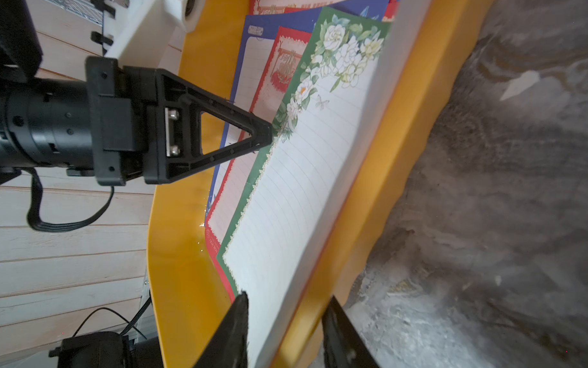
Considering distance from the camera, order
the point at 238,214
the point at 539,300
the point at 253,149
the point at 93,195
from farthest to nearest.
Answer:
the point at 93,195 → the point at 238,214 → the point at 253,149 → the point at 539,300

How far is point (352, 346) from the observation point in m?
0.07

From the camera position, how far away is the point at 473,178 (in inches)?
4.09

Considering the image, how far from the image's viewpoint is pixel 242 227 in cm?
21.3

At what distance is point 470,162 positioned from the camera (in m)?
0.10

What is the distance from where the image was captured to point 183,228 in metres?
0.28

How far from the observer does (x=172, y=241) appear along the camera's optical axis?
27.5 centimetres

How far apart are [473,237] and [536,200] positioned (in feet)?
0.08

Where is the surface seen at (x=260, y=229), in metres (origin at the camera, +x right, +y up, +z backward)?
(-0.030, -0.037, -0.189)

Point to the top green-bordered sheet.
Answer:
[296, 194]

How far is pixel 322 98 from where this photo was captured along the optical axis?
5.90 inches

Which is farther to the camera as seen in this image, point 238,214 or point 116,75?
point 238,214

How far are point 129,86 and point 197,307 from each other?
8.13 inches

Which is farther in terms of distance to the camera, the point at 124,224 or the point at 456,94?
the point at 124,224

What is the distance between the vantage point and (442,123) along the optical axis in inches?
4.50

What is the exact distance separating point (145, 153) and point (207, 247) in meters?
0.18

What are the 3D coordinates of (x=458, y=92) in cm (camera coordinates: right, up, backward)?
(8.2, 4.2, -11.1)

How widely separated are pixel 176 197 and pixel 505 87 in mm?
300
